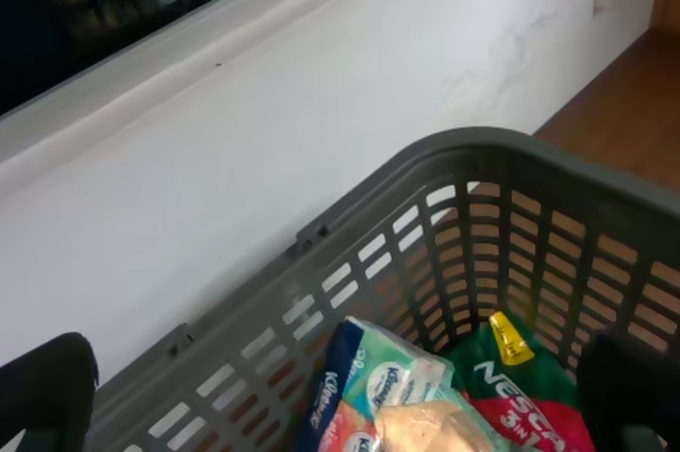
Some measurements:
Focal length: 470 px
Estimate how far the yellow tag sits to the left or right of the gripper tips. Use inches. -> Roughly 6.1 inches right for the yellow tag.
